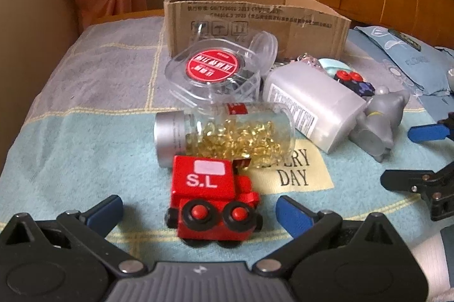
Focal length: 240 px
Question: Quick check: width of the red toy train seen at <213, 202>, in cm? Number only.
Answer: 4.6

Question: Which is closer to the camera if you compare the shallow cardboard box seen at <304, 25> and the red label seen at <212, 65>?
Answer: red label

